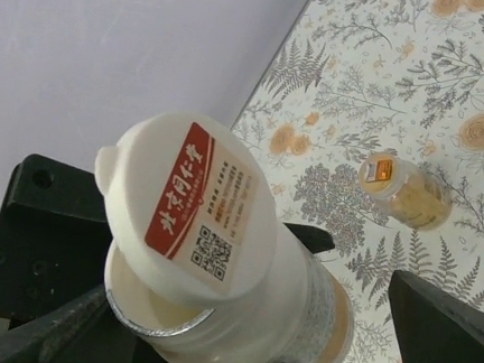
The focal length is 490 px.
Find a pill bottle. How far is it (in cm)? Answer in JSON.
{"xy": [403, 189], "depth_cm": 41.6}
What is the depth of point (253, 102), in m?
0.756
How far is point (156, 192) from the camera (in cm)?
9.3
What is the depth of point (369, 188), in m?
0.421
